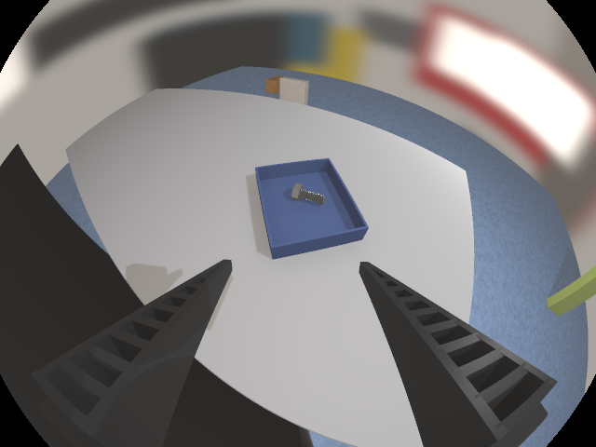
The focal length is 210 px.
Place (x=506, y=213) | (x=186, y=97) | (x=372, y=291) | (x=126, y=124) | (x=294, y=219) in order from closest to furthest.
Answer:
(x=372, y=291), (x=294, y=219), (x=126, y=124), (x=186, y=97), (x=506, y=213)

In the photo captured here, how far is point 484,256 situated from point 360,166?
5.632ft

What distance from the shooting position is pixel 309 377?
0.637 ft

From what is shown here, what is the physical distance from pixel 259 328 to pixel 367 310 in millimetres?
140

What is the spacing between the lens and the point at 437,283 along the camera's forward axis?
26.7 cm

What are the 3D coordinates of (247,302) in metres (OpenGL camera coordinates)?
(-0.065, -0.101, -0.247)

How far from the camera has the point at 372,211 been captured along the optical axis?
348mm

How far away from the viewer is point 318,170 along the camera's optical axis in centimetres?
39.6

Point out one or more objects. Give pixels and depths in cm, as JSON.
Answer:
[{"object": "bolt", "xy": [306, 195], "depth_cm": 33.6}]

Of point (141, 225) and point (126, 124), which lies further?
point (126, 124)

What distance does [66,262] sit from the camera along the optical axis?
0.396 metres

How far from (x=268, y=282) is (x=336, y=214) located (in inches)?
6.09

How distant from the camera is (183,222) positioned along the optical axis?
31.7 cm

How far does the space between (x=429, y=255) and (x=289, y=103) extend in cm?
61.8

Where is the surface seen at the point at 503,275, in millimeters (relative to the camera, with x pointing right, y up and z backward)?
(1784, -449, -1133)

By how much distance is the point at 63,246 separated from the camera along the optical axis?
0.441 metres

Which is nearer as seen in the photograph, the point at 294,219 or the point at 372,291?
the point at 372,291

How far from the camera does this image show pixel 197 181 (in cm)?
37.8
